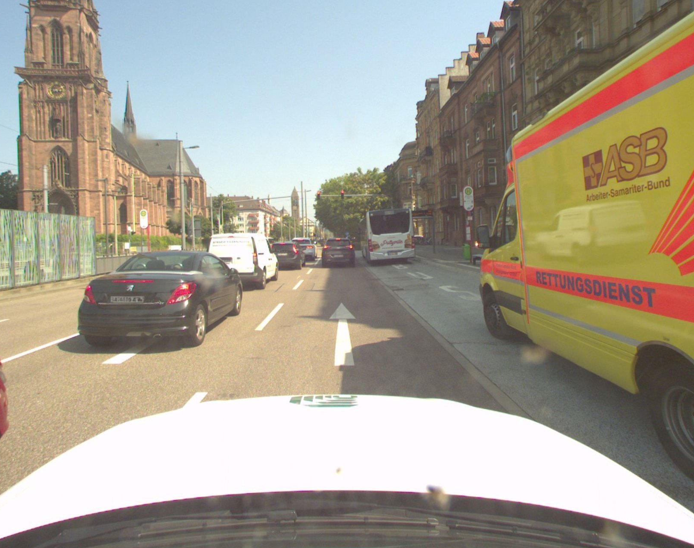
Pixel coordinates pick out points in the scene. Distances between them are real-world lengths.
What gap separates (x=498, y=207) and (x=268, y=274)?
9.58 m

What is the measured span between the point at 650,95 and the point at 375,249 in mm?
20123

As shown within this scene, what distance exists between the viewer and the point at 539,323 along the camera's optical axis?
4.55m

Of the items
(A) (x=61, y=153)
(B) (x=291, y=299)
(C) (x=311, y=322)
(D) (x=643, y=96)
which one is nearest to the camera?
(D) (x=643, y=96)

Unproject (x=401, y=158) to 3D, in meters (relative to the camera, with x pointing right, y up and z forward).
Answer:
(10.01, 21.46, 77.14)

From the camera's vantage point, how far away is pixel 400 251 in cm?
2274

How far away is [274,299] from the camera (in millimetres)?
10808

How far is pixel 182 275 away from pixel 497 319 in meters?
4.61

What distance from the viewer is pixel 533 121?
414 centimetres

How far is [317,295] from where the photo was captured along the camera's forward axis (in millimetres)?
11487

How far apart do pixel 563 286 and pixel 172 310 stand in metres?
4.77

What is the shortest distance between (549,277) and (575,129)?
1.40 meters

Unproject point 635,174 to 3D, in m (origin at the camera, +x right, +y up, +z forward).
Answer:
(1.94, 0.67, 2.91)

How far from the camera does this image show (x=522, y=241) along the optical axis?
4708 mm

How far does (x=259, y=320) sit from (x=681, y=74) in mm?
7026

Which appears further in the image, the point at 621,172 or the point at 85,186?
the point at 85,186

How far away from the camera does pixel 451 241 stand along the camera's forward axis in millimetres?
47616

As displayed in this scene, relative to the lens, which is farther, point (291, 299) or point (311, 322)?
point (291, 299)

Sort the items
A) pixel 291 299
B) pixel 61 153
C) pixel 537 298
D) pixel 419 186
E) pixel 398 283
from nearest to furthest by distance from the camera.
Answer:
1. pixel 537 298
2. pixel 291 299
3. pixel 398 283
4. pixel 419 186
5. pixel 61 153

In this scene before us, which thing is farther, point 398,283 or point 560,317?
point 398,283

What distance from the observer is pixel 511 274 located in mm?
5419

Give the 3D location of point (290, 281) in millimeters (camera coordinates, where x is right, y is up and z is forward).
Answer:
(-2147, -268, 15546)

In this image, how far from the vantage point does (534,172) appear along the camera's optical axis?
423 centimetres
